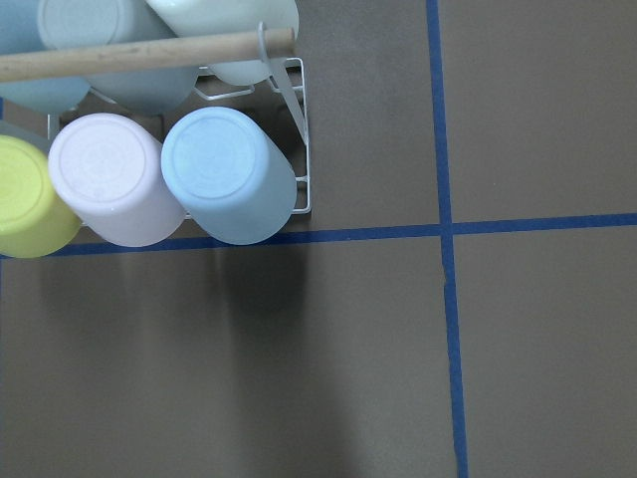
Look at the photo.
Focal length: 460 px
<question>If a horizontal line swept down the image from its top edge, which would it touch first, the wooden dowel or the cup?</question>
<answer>the wooden dowel</answer>
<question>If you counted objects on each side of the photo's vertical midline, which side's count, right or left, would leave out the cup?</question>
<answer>right</answer>
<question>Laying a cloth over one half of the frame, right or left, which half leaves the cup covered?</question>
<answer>left</answer>
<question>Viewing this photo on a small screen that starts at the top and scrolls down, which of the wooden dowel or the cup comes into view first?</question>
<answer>the wooden dowel</answer>
